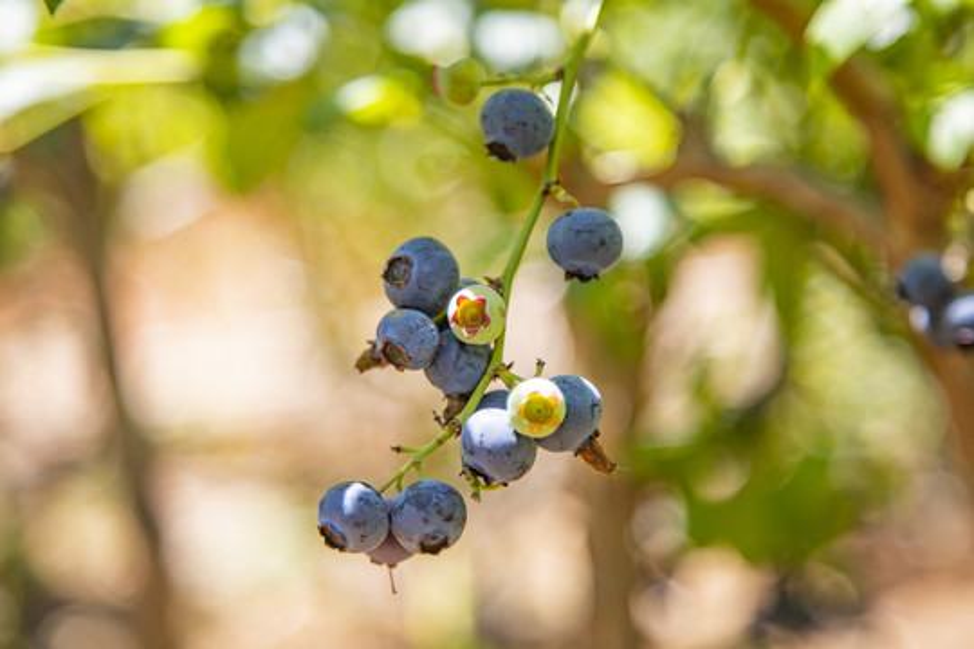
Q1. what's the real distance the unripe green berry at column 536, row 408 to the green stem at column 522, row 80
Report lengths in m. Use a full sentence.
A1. The unripe green berry at column 536, row 408 and the green stem at column 522, row 80 sit about 0.075 m from each other.

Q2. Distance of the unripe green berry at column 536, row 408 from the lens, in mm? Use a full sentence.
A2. The unripe green berry at column 536, row 408 has a depth from the camera of 239 mm.

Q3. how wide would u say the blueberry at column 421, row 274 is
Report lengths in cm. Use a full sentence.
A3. The physical width of the blueberry at column 421, row 274 comes out to 1.4 cm.

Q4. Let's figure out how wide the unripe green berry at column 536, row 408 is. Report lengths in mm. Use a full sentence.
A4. The unripe green berry at column 536, row 408 has a width of 10 mm.

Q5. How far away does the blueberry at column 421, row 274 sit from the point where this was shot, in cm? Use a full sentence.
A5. From the viewpoint of this photo, the blueberry at column 421, row 274 is 25.9 cm away.

